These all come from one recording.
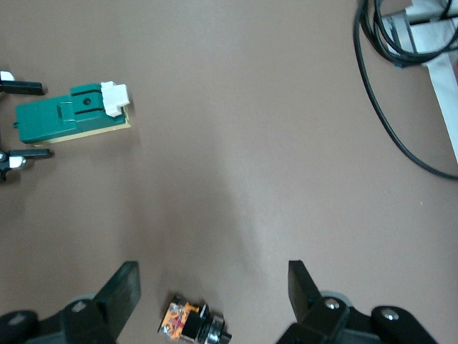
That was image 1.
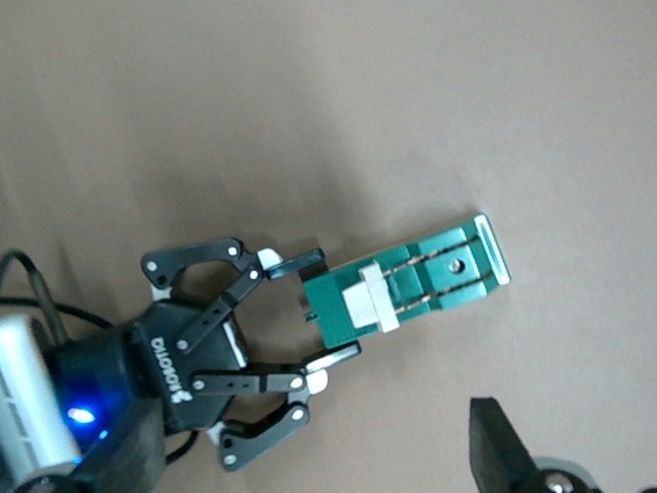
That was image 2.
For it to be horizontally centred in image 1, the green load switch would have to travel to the right.
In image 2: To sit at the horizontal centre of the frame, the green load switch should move left.
